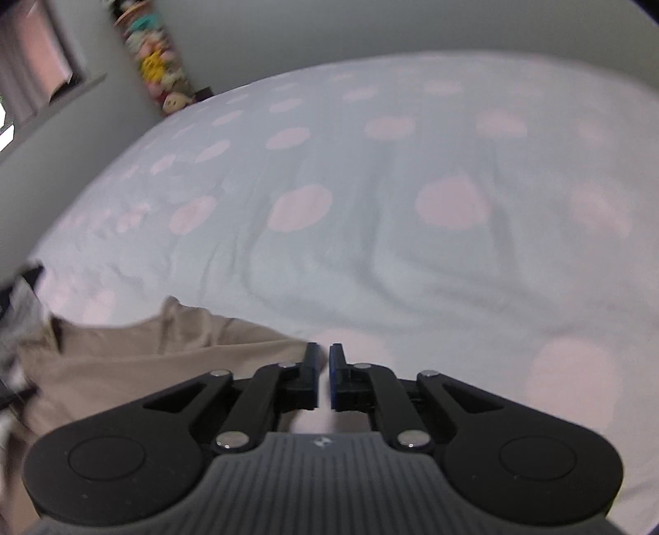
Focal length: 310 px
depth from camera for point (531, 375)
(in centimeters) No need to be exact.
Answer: ~14 centimeters
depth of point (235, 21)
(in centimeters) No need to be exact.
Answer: ~114 centimeters
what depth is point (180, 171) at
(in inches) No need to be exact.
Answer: ~17 inches
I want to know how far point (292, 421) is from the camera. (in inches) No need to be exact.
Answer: ~6 inches
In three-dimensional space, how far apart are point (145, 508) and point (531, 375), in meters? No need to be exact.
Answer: ~0.18 meters
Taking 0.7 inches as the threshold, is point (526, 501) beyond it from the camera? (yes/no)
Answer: Yes
